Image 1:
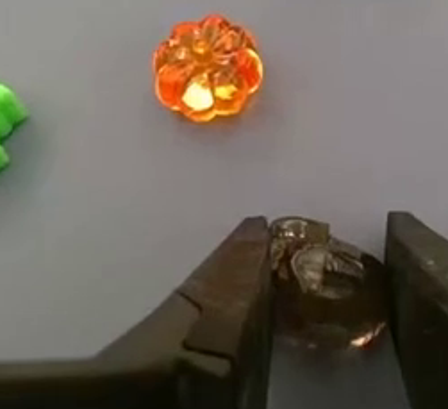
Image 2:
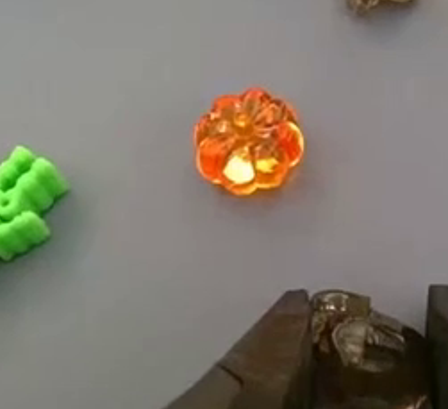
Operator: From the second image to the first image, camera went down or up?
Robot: Down
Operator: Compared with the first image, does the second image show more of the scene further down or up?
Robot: Up
